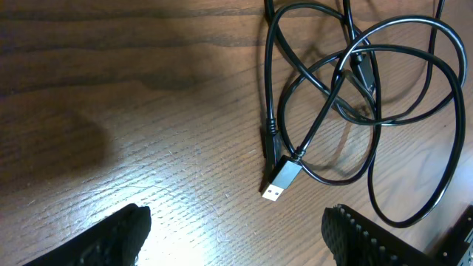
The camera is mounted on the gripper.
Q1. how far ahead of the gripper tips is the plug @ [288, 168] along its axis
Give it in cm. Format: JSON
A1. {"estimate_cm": 6.6}

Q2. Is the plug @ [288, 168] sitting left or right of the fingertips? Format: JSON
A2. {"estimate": "right"}

